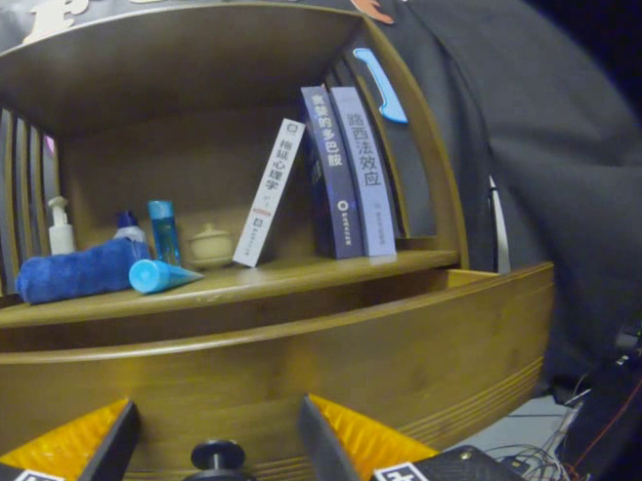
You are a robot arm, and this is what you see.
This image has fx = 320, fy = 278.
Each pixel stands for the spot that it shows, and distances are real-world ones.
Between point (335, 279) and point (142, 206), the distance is 45 cm.
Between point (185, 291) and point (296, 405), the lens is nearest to point (296, 405).
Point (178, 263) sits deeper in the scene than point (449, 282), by 18 cm.
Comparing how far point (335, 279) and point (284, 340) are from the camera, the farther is point (335, 279).
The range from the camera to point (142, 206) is 54 cm.
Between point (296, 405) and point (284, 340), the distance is 4 cm.
